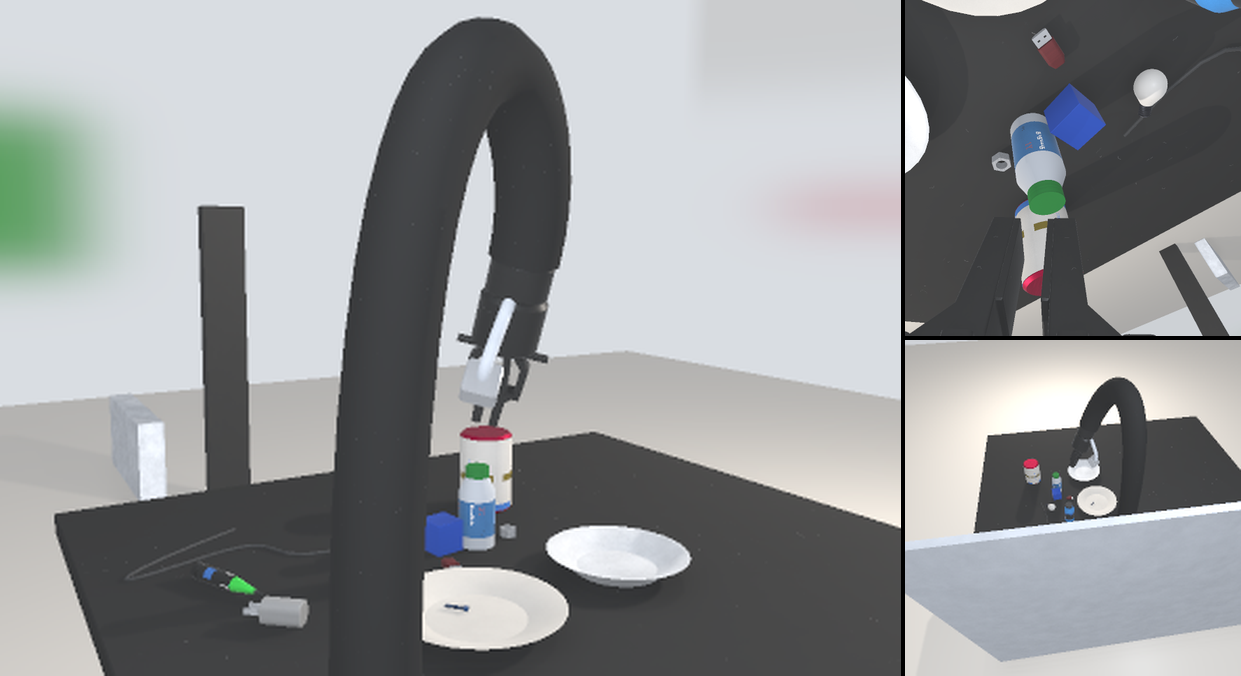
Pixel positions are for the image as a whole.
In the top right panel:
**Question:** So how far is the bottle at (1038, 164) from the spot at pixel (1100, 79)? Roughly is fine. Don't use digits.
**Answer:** One hundred ten millimetres

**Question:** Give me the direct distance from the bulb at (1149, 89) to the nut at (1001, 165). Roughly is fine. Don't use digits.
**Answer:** One hundred seventy-seven millimetres

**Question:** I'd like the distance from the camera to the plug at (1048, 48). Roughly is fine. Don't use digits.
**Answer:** Two hundred fourteen millimetres

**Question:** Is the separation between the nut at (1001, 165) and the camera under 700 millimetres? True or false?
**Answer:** True

